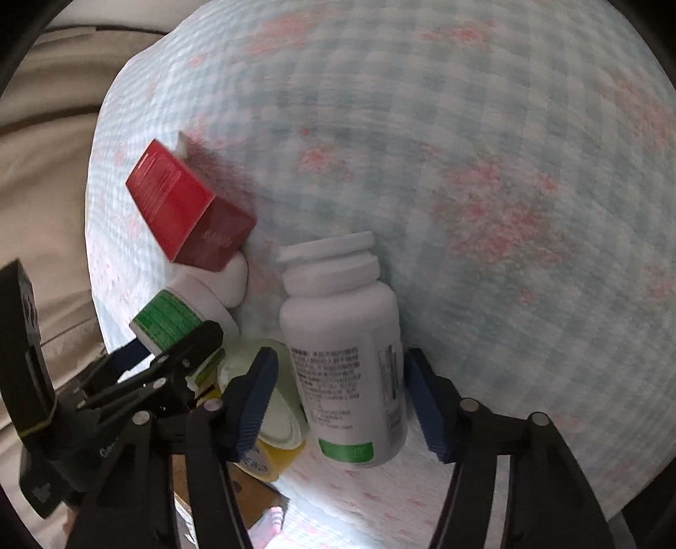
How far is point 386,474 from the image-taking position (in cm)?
14.7

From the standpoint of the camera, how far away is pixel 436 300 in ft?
0.332

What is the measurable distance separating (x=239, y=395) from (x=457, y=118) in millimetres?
131

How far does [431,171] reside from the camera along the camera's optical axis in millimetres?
88

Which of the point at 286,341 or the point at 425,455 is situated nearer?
the point at 286,341

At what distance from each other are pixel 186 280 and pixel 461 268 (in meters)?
0.164

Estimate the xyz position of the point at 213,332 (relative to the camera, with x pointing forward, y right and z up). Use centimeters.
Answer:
(13.7, -7.3, -2.7)

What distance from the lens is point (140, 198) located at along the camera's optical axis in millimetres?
124

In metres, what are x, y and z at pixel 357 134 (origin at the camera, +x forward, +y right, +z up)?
(0.096, 0.008, 0.065)

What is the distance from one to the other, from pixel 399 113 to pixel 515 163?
0.165 feet

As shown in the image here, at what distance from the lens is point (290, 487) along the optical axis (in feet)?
0.781

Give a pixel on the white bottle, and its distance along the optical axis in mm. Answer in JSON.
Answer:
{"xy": [342, 338], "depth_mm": 87}

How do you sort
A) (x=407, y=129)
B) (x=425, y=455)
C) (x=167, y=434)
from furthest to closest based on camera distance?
(x=425, y=455) → (x=407, y=129) → (x=167, y=434)

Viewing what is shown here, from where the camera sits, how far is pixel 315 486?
0.206 m

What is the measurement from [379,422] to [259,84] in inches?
7.11

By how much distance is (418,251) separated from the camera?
100 mm

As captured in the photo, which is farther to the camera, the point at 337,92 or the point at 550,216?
the point at 337,92

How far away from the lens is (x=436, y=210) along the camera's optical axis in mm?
92
